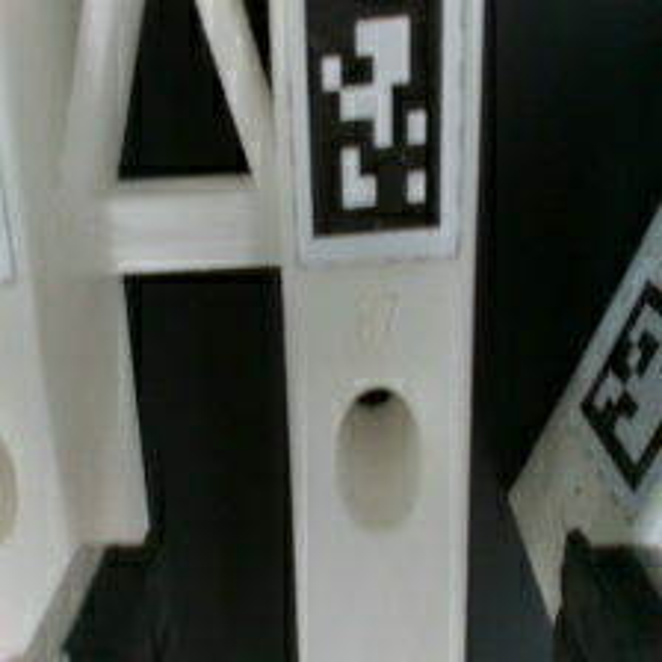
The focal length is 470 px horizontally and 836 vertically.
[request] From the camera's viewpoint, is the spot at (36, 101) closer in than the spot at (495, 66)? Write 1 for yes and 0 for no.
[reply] 1
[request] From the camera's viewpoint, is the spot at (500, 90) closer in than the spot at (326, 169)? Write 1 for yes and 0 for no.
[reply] 0
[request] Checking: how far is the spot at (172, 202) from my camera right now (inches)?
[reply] 3.1 inches.
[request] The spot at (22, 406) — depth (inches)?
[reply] 3.1 inches.
